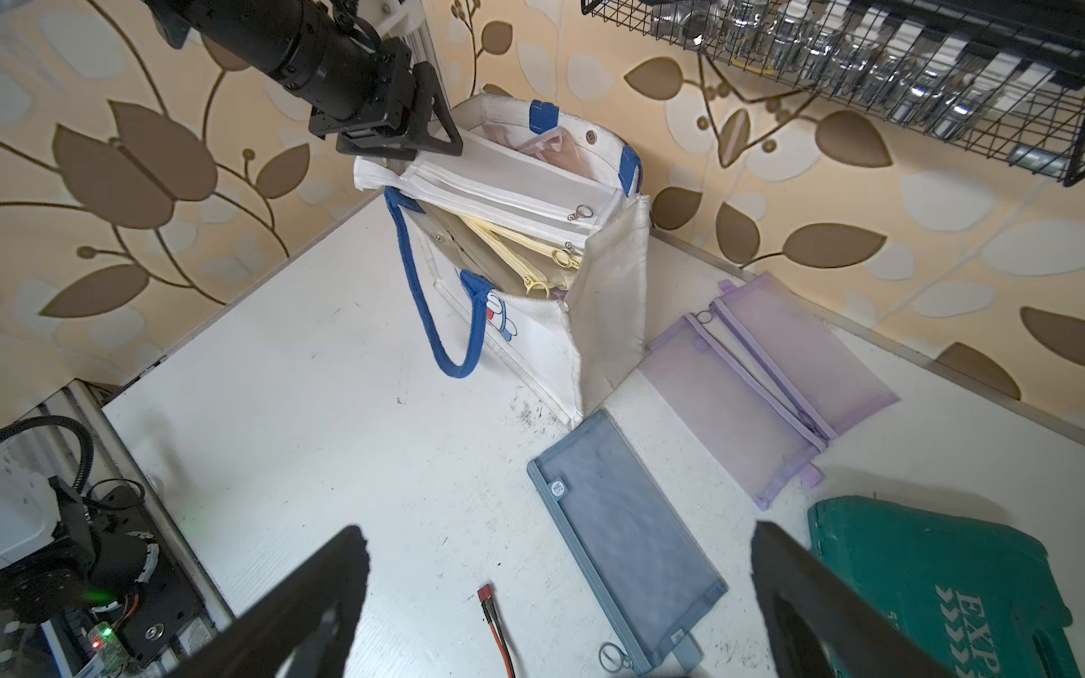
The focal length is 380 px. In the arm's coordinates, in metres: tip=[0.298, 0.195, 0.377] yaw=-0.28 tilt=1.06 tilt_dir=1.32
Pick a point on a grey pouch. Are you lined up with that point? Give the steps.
Grey pouch: at (628, 541)
Where the gripper would land if lowered vertically: (570, 594)
Offset right in the picture ≈ 0.066 m
Offset up in the picture ≈ 0.047 m
Picture right, in the arm's axes = (cos(yaw), sin(yaw)) = (cos(-0.28), sin(-0.28)) = (0.961, -0.276)
Picture up, in the arm's axes = (-sin(yaw), cos(yaw)) = (0.276, 0.961)
Move = offset right × picture right + offset up × picture up = 0.066 × (0.961, -0.276) + 0.047 × (0.276, 0.961) = (0.076, 0.027) m
New position = tip + move = (0.298, 0.195) + (0.076, 0.027) = (0.374, 0.222) m
Distance to move = √(0.076² + 0.027²) = 0.081 m
Lined up (within 0.02 m)? 0.081 ≥ 0.02, so no
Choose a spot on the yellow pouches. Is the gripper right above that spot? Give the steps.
Yellow pouches: at (528, 252)
Where the gripper would land if lowered vertically: (570, 594)
Offset right in the picture ≈ -0.035 m
Offset up in the picture ≈ 0.259 m
Picture right, in the arm's axes = (cos(yaw), sin(yaw)) = (cos(-0.28), sin(-0.28)) = (0.961, -0.276)
Picture up, in the arm's axes = (-sin(yaw), cos(yaw)) = (0.276, 0.961)
Move = offset right × picture right + offset up × picture up = -0.035 × (0.961, -0.276) + 0.259 × (0.276, 0.961) = (0.038, 0.259) m
New position = tip + move = (0.298, 0.195) + (0.038, 0.259) = (0.336, 0.454) m
Distance to move = √(0.038² + 0.259²) = 0.262 m
Lined up (within 0.02 m)? 0.262 ≥ 0.02, so no
